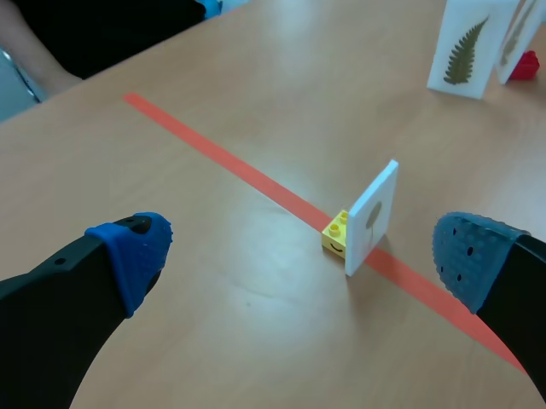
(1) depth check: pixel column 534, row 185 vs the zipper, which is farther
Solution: Not visible.
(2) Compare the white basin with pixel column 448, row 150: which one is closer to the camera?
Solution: No white basin in view.
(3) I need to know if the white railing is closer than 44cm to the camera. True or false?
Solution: White railing not found.
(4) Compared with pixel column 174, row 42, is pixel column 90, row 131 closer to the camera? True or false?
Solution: True.
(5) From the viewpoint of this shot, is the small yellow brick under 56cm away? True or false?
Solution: True.
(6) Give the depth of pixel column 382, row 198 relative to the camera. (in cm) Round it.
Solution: 24cm.
